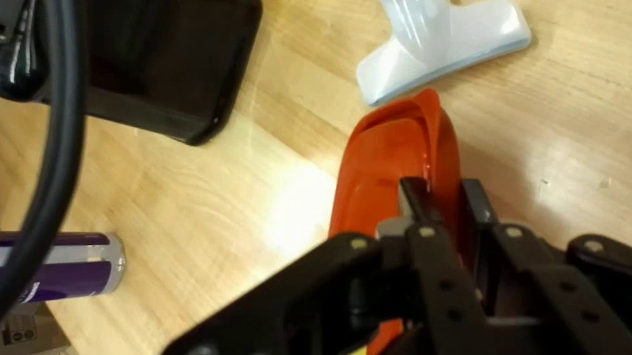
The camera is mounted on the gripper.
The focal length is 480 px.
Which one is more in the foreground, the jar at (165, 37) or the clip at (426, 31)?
clip

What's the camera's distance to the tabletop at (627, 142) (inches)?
7.9

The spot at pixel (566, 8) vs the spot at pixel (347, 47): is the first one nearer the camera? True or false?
true

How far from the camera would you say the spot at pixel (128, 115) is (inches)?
11.8

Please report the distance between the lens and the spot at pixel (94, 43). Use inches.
10.4

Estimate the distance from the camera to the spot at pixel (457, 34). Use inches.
9.0

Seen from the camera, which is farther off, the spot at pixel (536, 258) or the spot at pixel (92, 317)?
spot at pixel (92, 317)

